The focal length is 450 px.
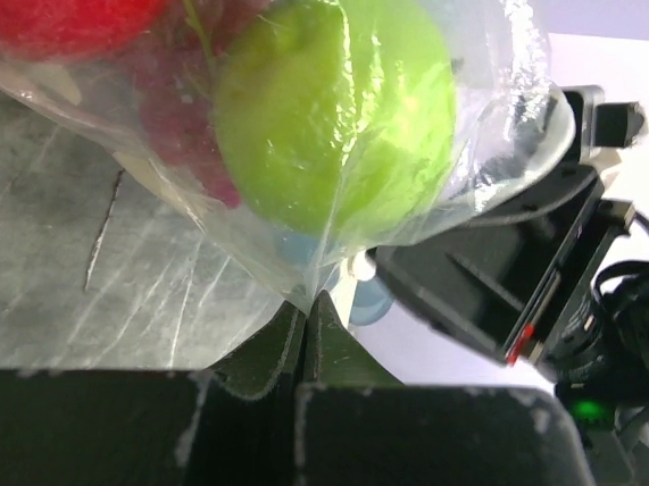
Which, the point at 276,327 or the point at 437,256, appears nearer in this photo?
the point at 276,327

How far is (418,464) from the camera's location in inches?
1.15

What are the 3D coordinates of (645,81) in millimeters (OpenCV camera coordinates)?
(545, -276, 743)

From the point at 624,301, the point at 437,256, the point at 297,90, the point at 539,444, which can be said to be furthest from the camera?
the point at 624,301

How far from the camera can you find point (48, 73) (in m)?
0.125

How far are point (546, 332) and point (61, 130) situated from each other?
0.224 m

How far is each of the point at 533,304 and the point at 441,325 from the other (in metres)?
0.043

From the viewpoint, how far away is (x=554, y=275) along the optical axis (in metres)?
0.199

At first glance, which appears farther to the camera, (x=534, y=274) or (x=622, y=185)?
(x=622, y=185)

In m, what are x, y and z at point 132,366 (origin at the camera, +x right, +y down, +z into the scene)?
(-0.108, 0.069, 0.250)

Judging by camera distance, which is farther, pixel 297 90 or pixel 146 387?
pixel 297 90

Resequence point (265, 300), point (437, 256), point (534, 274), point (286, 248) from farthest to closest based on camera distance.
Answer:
point (265, 300) > point (534, 274) > point (437, 256) > point (286, 248)

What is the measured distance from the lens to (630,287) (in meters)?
0.239

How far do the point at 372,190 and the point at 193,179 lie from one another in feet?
0.166

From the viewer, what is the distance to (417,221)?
0.439ft

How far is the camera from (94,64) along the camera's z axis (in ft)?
0.397

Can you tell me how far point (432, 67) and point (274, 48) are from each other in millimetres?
39

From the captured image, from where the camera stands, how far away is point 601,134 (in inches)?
9.27

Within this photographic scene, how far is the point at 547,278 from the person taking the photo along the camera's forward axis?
0.197 m

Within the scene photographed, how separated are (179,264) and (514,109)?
203mm

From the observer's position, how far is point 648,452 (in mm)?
262

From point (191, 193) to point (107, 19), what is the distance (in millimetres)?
47

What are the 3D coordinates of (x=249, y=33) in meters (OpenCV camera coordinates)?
(-0.018, -0.049, 0.104)
